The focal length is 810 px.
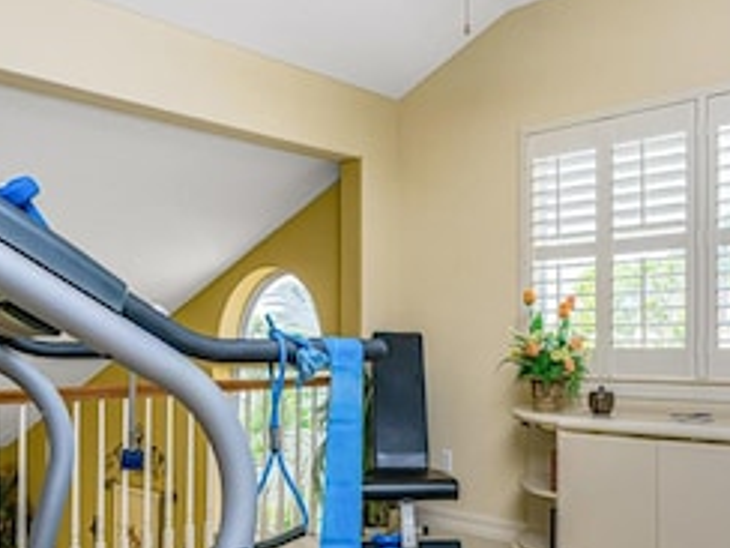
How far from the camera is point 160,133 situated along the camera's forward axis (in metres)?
4.38

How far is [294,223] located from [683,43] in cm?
280

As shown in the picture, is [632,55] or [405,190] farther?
[405,190]

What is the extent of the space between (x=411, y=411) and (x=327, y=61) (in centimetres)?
197

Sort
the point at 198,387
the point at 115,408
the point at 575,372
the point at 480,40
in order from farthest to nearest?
the point at 115,408 → the point at 480,40 → the point at 575,372 → the point at 198,387

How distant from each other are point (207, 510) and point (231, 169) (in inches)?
80.7

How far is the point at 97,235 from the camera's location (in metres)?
4.88

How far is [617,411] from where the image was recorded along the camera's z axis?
154 inches

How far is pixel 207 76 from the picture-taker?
4.06m

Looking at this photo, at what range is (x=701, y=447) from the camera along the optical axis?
10.4 feet

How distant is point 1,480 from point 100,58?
3871 mm

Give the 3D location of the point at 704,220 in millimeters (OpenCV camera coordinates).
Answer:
(1584, -239, 3711)

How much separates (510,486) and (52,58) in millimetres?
3055

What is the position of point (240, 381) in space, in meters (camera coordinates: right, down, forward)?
(-0.67, 0.61, 4.48)

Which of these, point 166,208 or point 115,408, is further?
point 115,408

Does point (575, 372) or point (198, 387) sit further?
point (575, 372)

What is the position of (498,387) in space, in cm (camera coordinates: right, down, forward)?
(76, 65, 446)

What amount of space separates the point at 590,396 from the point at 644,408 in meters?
0.26

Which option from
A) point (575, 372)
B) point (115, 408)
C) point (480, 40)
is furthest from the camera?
point (115, 408)

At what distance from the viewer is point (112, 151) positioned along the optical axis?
4.35m

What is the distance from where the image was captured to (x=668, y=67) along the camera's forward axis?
154 inches

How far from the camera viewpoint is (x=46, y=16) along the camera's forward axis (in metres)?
3.48

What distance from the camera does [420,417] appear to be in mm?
3899
